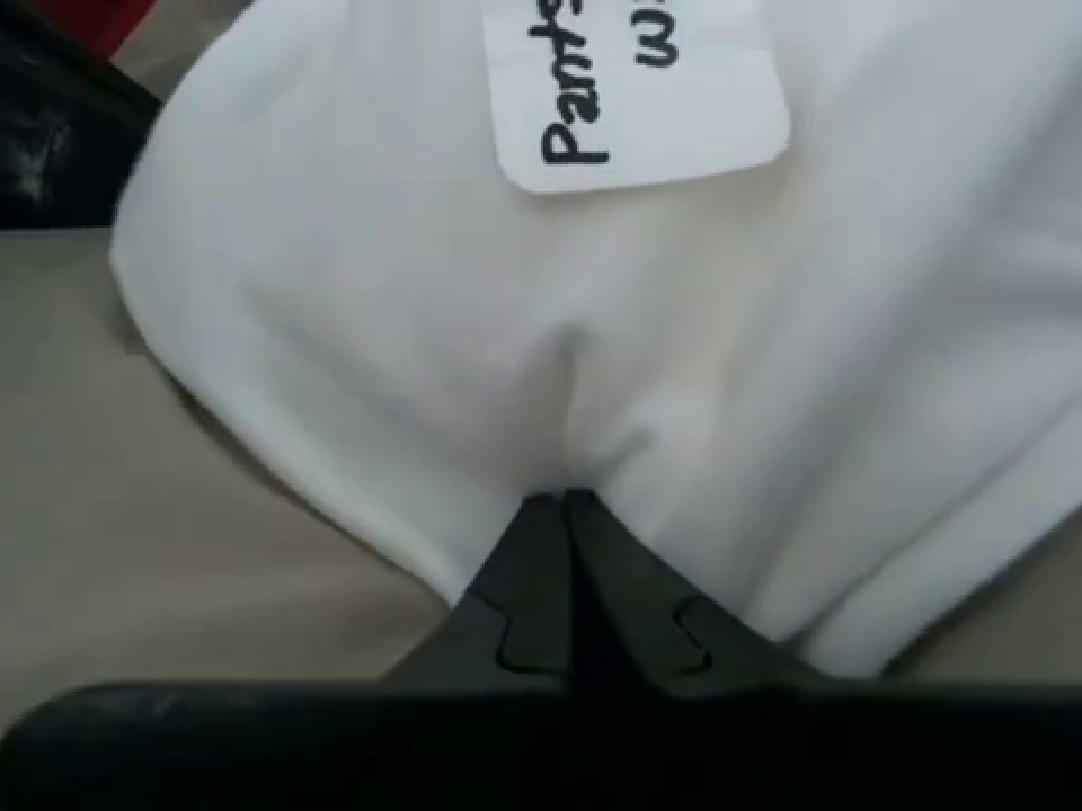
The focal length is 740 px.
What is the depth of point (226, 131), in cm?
13.3
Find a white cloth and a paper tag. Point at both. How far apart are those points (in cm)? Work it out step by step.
White cloth: pixel (848, 350), depth ≈ 10.5 cm
Paper tag: pixel (636, 93), depth ≈ 11.5 cm
Offset across the image ≈ 5.0 cm
Depth offset = 11.5 - 10.5 = 1.0 cm
Total distance = √(offset across the image² + depth offset²) = √(5.0² + 1.0²) = 5.1 cm
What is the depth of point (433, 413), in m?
0.122
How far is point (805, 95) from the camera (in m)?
0.111
